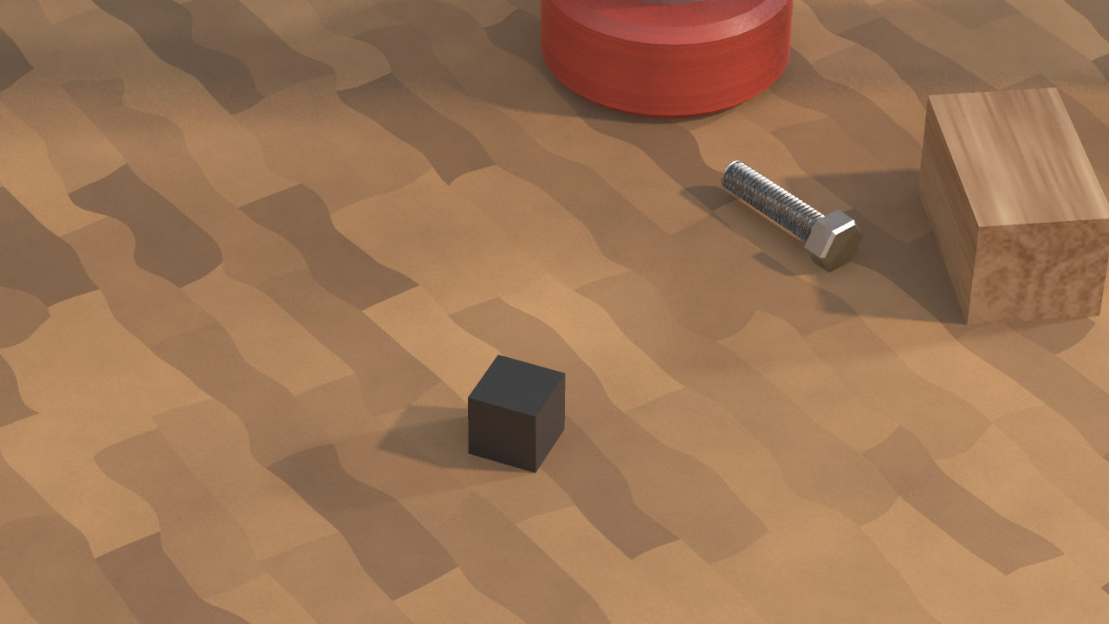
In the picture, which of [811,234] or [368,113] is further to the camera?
[368,113]

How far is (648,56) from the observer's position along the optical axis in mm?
941

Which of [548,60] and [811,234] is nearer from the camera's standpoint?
[811,234]

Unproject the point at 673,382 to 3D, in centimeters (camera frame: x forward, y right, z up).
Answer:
(85.5, 3.4, -2.0)

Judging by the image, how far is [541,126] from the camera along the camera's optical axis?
955 millimetres

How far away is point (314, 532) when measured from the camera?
2.636ft

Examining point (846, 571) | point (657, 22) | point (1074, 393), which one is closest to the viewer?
point (846, 571)

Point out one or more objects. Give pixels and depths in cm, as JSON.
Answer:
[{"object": "block", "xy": [516, 413], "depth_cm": 81.3}]

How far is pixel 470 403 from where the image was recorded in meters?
0.818

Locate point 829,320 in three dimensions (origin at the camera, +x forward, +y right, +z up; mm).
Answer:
(878, 81, -2)

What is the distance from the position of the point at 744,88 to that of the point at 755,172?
0.051 meters

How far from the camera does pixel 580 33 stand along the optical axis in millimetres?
949

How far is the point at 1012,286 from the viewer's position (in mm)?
870

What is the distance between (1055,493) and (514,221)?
0.195 m

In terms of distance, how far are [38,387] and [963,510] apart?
0.264 meters

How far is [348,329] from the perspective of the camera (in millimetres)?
873

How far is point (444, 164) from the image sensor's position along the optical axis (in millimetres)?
939

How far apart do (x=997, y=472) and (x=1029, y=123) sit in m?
0.125
